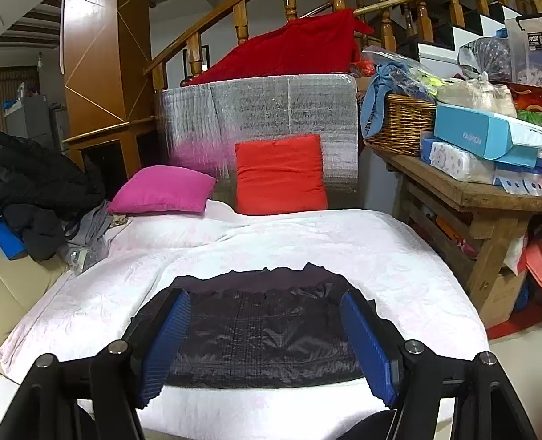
the dark garment @ x=265, y=332 → the silver foil-covered panel @ x=258, y=110 length (millimetres) = 1071
camera range to the point at x=297, y=66 (millimetres) = 1152
proximity winner the red cushion @ x=281, y=176 vs the wicker basket @ x=401, y=123 = wicker basket
distance camera to the white bedspread @ x=214, y=256 (millimetres) = 851
the pink cushion @ x=163, y=190 compared to the silver foil-covered panel @ x=258, y=110, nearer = pink cushion
